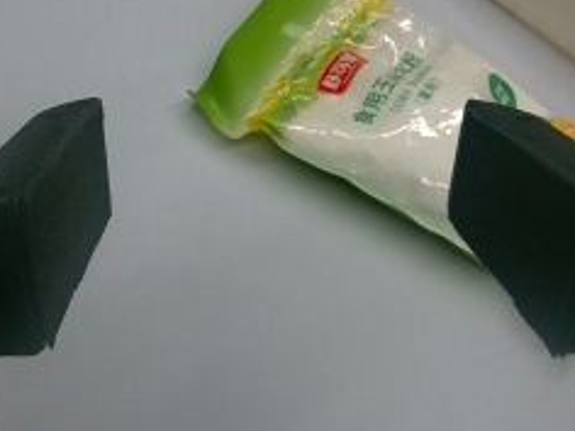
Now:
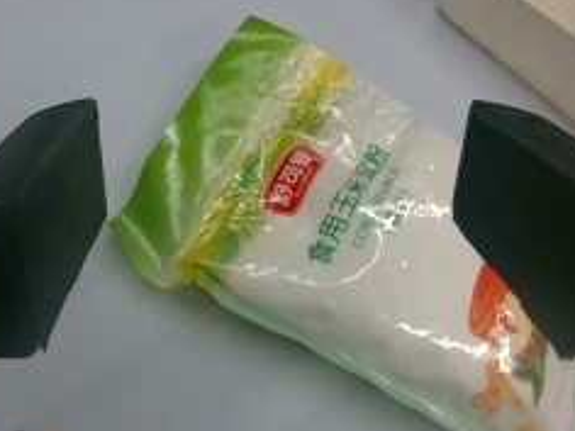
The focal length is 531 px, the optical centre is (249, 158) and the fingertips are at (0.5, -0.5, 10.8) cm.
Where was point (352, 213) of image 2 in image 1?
[390, 91]
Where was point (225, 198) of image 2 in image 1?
[284, 82]
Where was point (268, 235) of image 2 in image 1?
[320, 106]
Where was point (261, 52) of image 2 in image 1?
out of view
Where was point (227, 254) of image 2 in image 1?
[287, 116]
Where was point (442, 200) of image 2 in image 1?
[466, 86]
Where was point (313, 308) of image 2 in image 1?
[357, 154]
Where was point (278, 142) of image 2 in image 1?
[329, 48]
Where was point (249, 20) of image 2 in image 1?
out of view
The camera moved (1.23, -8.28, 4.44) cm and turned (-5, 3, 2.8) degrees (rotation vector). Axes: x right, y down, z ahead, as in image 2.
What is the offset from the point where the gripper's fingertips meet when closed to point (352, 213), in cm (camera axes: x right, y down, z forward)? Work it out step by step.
Same point in image 1: (390, 91)
Lens distortion: small
With the camera's turn undone = (390, 91) rotated by (5, -3, -2.8) degrees = (358, 38)
Disparity in y = 38 − 213 = -175 px
Pixels from centre = 38 − 158 = -120 px
Depth = (focal length × move down − pixels from centre × move ahead) ÷ disparity = (531 × (-8.28) − (-120) × 4.44) ÷ (-175) = (-4396.68 − (-532.8)) ÷ (-175) = -3863.88 ÷ (-175) = 22.1 cm
Right of the camera = (x − centre x) × depth ÷ focal length = (352 − 249) × 22.1 ÷ 531 = 4.3 cm
Down from the camera = (y − centre y) × depth ÷ focal length = (213 − 158) × 22.1 ÷ 531 = 2.3 cm
Offset = (right, down, depth) − fingertips = (4.3, 2.3, 22.1) − (0.5, -0.5, 10.8) = (3.8, 2.8, 11.3) cm
Between the fingers? no
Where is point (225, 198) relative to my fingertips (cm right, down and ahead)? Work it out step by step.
Same point in image 1: (284, 82)
Lens distortion: small
With the camera's turn undone = (284, 82) rotated by (5, -3, -2.8) degrees = (252, 33)
Disparity in y = 33 − 198 = -165 px
Pixels from centre = 33 − 158 = -125 px
Depth = (focal length × move down − pixels from centre × move ahead) ÷ disparity = (531 × (-8.28) − (-125) × 4.44) ÷ (-165) = (-4396.68 − (-555)) ÷ (-165) = -3841.68 ÷ (-165) = 23.3 cm
Right of the camera = (x − centre x) × depth ÷ focal length = (225 − 249) × 23.3 ÷ 531 = -1.1 cm
Down from the camera = (y − centre y) × depth ÷ focal length = (198 − 158) × 23.3 ÷ 531 = 1.8 cm
Offset = (right, down, depth) − fingertips = (-1.1, 1.8, 23.3) − (0.5, -0.5, 10.8) = (-1.6, 2.3, 12.5) cm
Between the fingers? no
